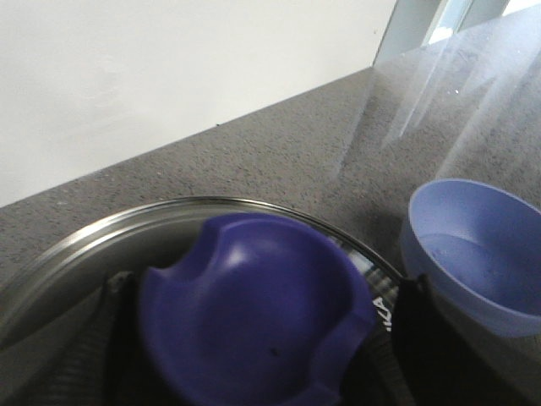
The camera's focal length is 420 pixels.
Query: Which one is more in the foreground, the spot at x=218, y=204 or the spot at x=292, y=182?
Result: the spot at x=218, y=204
